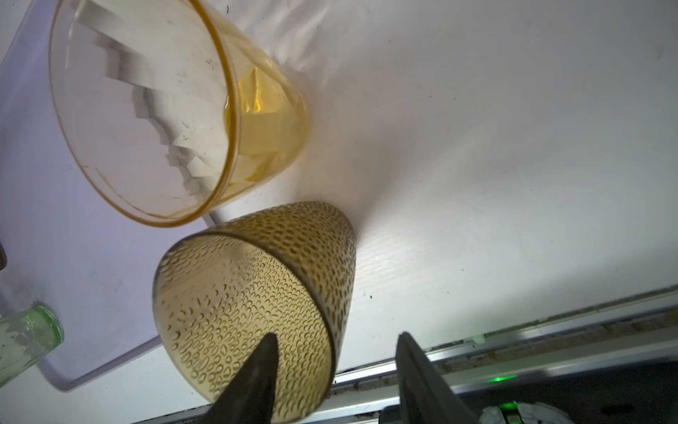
How far is the spot at (257, 19) away from the spot at (392, 314)?
[A] 21.0 cm
[B] 37.4 cm
A
Can you tell if the spot at (205, 326) is more than 5 cm away from the camera?
[A] No
[B] Yes
B
What is the distance between the camera and the spot at (509, 83)?
[A] 45.1 cm
[B] 85.6 cm
[C] 23.8 cm
[D] 12.6 cm
D
Guess how far the spot at (392, 314) is from the lens.
[A] 27.4 cm
[B] 17.9 cm
B
Between the spot at (205, 326) and the spot at (509, 83), what's the distance?
[A] 29.1 cm
[B] 44.5 cm
[C] 19.1 cm
C
For the spot at (552, 146) and the spot at (257, 19), which is farther from the camera?
[A] the spot at (552, 146)
[B] the spot at (257, 19)
B
